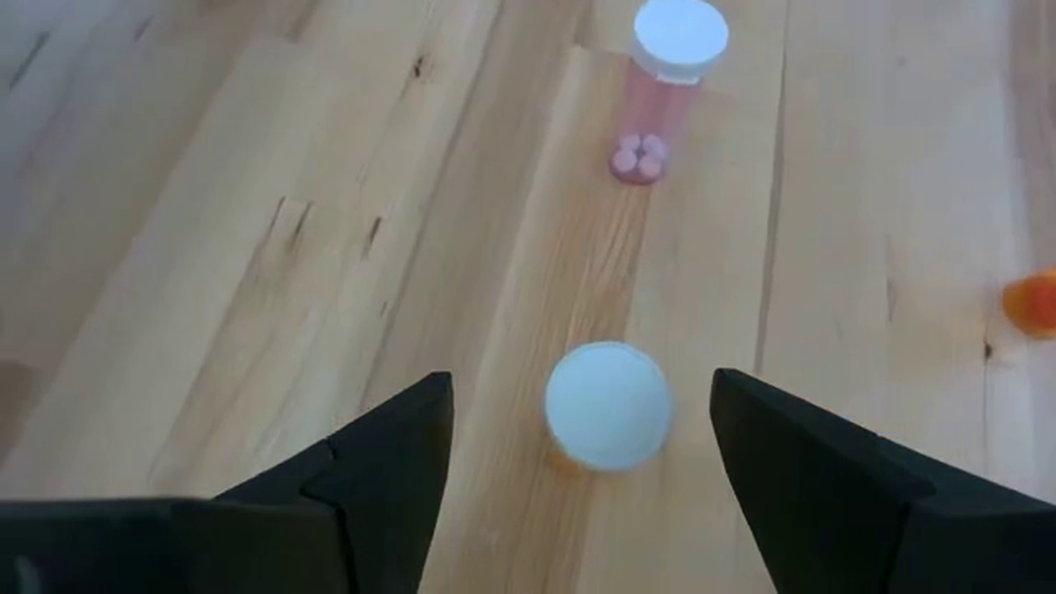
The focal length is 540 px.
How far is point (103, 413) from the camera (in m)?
0.166
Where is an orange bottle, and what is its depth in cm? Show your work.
Position in the image: (1028, 299)
Opposite edges: (1029, 278), (1029, 335)
Apparent size = 335 - 278 = 57 px
Physical size ≈ 2.0 cm
Distance from the camera = focal length × physical size / apparent size = 540 × 2.0 / 57 = 18.9 cm
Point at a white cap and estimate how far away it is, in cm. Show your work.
Position in the image: (662, 47)
Opposite edges: (634, 42), (726, 42)
Apparent size = 726 - 634 = 92 px
Physical size ≈ 2.5 cm
Distance from the camera = focal length × physical size / apparent size = 540 × 2.5 / 92 = 14.7 cm
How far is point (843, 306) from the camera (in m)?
0.183
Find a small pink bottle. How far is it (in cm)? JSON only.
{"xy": [669, 93], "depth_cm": 15.0}
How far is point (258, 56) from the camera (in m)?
0.219
